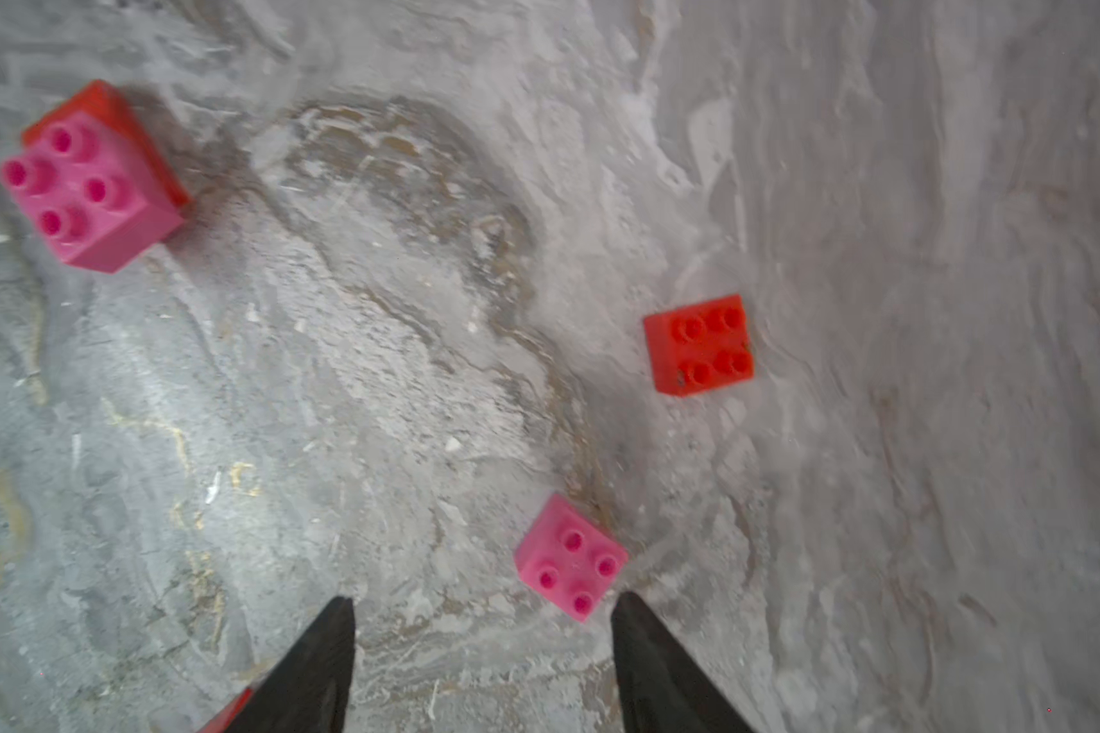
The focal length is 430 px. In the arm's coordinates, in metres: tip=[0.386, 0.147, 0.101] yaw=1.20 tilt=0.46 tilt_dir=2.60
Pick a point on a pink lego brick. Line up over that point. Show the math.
Pink lego brick: at (570, 561)
Spot straight below the gripper: (473, 498)
Error right in the picture ≈ 0.037 m
Error up in the picture ≈ -0.018 m
Picture right, in the arm's axes = (cos(yaw), sin(yaw)) = (cos(1.20), sin(1.20)) = (0.362, 0.932)
Picture up, in the arm's axes = (-sin(yaw), cos(yaw)) = (-0.932, 0.362)
Move = error right * picture right + error up * picture up = 0.037 * (0.362, 0.932) + (-0.018) * (-0.932, 0.362) = (0.030, 0.028) m
Target = tip + move = (0.386, 0.147) + (0.030, 0.028) = (0.416, 0.175) m
Length of the move = sqrt(0.030^2 + 0.028^2) = 0.041 m
Lined up before the move (within 0.02 m)? 0.041 >= 0.02, so no
